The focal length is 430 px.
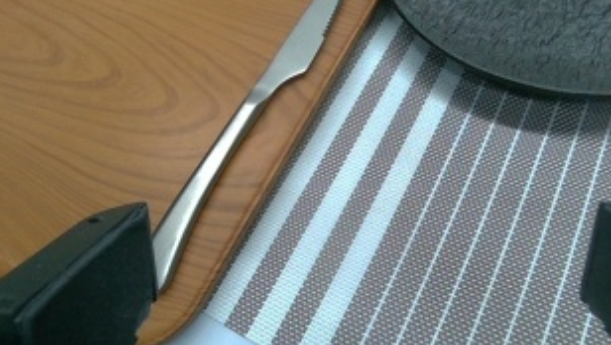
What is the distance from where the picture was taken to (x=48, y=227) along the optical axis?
0.741 feet

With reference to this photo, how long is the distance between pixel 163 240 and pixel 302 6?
164 mm

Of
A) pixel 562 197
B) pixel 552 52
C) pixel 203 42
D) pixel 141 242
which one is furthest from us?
pixel 203 42

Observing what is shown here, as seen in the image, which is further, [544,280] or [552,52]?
[552,52]

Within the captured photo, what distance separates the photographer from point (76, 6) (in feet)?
1.003

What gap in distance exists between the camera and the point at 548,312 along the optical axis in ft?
0.560

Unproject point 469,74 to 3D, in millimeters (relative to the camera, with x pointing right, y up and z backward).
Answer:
(89, 53, -233)

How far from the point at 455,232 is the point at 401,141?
0.054 metres

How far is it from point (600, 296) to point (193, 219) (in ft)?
0.562

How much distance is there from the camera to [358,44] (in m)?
0.251

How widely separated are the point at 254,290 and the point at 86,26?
0.216 metres

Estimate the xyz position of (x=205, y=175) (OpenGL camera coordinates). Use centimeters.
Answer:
(-5.0, -0.2, -22.1)

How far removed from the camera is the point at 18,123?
10.31 inches

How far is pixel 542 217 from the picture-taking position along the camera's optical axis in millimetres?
190

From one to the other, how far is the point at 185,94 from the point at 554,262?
0.685ft

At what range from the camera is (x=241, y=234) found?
0.196 m

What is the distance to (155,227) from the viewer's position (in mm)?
216

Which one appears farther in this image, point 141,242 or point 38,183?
point 38,183

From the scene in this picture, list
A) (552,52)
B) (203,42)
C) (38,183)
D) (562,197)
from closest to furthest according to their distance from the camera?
1. (562,197)
2. (552,52)
3. (38,183)
4. (203,42)

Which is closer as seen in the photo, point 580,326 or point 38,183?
point 580,326

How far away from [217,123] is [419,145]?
10.9cm

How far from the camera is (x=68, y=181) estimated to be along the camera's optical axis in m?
0.237

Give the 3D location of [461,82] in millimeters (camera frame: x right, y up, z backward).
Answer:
(84, 49, -231)
